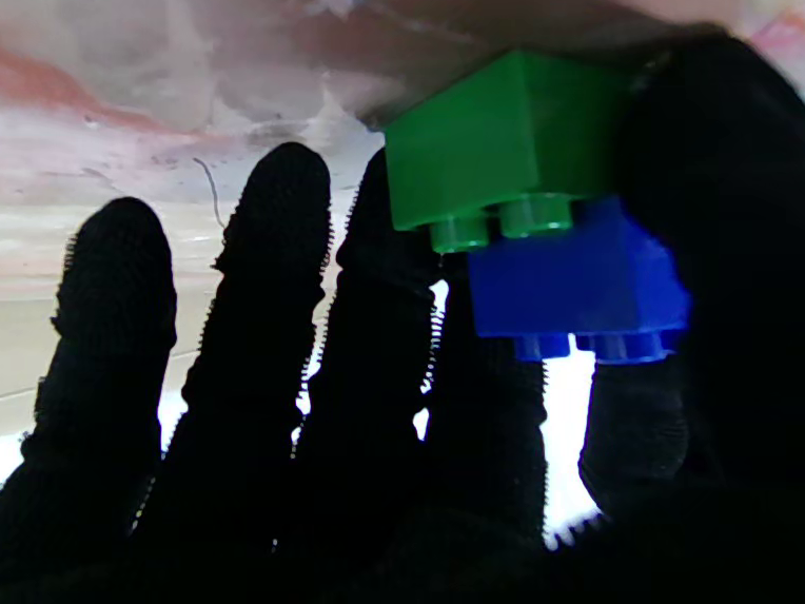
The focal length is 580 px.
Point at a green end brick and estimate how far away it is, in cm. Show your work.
Location: (499, 148)
Endpoints: (388, 171), (613, 126)
Apparent size = √((613 − 388)² + (171 − 126)²) = 229 px
Physical size ≈ 3.3 cm
Depth = focal length × physical size ÷ apparent size = 580 × 3.3 ÷ 229 = 8.4 cm
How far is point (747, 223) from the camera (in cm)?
6.0
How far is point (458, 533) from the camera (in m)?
0.089
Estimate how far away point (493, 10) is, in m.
0.068
